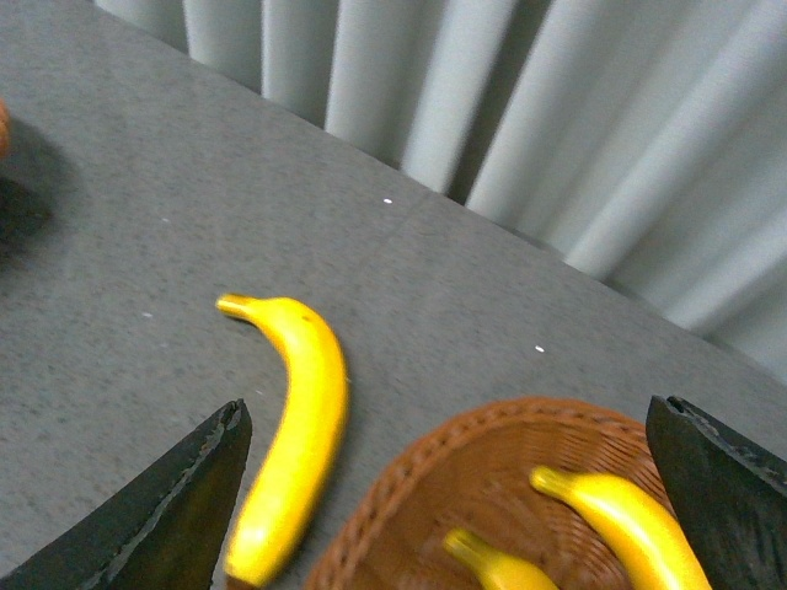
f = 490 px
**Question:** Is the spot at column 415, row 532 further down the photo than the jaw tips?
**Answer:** Yes.

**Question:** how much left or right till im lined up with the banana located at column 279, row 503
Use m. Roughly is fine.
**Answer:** 0.07 metres left.

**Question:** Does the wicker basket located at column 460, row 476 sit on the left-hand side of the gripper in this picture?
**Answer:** No.

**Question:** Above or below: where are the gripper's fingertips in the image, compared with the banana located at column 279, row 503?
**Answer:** Above.

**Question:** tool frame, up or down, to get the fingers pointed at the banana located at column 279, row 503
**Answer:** Down.

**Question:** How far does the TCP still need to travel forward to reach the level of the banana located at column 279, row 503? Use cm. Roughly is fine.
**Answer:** ~9 centimetres.

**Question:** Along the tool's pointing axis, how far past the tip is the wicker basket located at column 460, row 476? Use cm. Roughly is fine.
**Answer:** ~13 centimetres.

